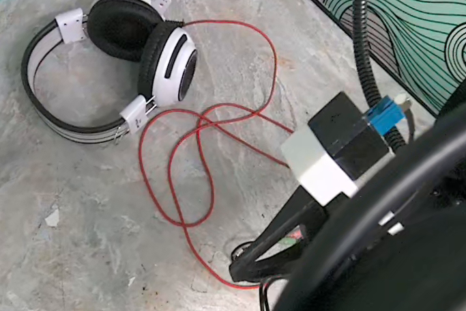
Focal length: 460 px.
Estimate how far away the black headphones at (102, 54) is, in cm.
58.9
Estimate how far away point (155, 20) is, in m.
0.590
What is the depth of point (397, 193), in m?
0.070
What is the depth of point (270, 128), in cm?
66.4
